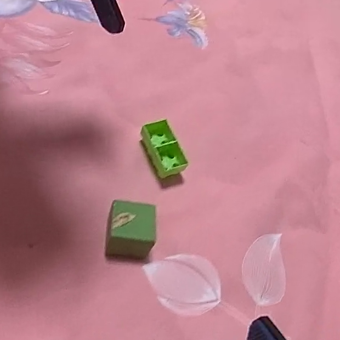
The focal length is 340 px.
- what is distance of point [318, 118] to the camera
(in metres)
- 0.365 m.
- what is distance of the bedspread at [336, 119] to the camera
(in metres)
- 0.379 m.
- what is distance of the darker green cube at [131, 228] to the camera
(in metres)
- 0.211 m.
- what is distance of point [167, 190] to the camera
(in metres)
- 0.260 m.
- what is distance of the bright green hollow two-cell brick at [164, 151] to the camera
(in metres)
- 0.266 m.
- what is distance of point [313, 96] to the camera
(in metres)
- 0.384 m.
